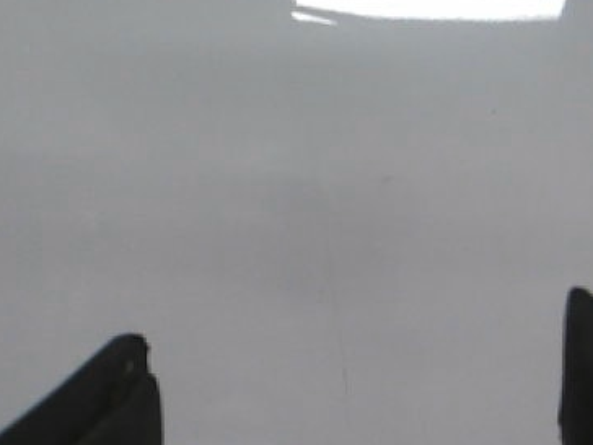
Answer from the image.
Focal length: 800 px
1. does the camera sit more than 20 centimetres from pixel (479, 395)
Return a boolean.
True
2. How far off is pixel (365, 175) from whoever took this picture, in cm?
About 34.6 centimetres.
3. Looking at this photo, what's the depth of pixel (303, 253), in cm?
About 35.6 centimetres.
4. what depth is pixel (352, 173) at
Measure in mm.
About 346 millimetres.
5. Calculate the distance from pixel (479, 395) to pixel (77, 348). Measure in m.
About 0.183 metres.
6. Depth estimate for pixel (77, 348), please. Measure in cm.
About 37.6 centimetres.
